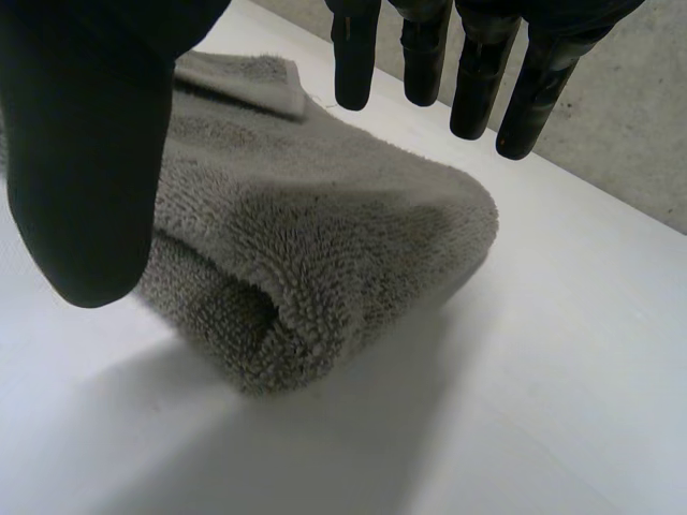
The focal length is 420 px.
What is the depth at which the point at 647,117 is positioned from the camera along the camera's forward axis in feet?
1.786

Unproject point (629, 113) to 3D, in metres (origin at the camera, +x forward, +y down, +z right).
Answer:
(0.554, -0.186, 0.383)

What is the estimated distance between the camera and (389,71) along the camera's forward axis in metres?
0.728

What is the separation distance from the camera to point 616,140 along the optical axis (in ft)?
1.871

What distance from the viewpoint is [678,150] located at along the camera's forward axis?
536mm

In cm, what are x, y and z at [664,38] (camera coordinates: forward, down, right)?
(51.3, -26.4, 39.8)

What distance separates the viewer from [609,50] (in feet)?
1.797

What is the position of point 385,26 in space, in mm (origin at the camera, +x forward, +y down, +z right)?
(710, -385, 78)

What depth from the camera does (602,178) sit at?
23.36 inches

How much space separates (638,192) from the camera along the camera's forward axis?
1.882 feet

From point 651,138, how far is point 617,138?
0.037 m

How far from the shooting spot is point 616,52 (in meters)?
0.544

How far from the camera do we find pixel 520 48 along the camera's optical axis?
0.605 m
